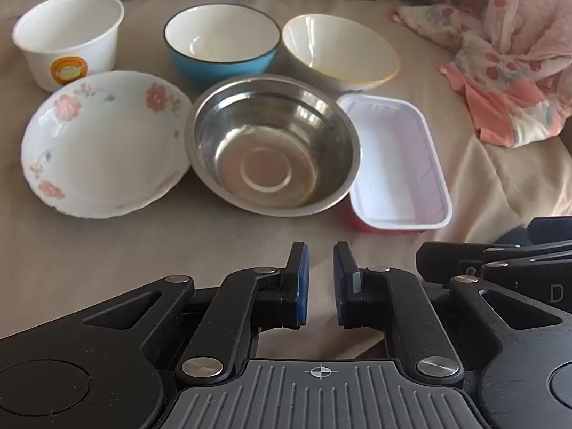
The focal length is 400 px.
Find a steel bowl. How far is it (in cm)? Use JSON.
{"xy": [269, 143], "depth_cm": 41.8}
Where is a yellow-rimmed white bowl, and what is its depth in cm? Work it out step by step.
Location: (337, 54)
Edge pixels: (283, 35), (394, 75)
Apparent span = √((394 - 283)² + (75 - 35)²) = 118 px
Real span ≈ 14.5 cm
Depth = focal length · real span / apparent span = 400 · 14.5 / 118 = 49.2 cm
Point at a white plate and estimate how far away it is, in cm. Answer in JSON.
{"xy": [103, 148], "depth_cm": 36.4}
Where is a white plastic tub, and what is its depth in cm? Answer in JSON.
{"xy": [399, 191], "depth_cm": 42.7}
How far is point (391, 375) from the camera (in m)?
0.057
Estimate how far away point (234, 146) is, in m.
0.400
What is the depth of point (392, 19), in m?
0.708
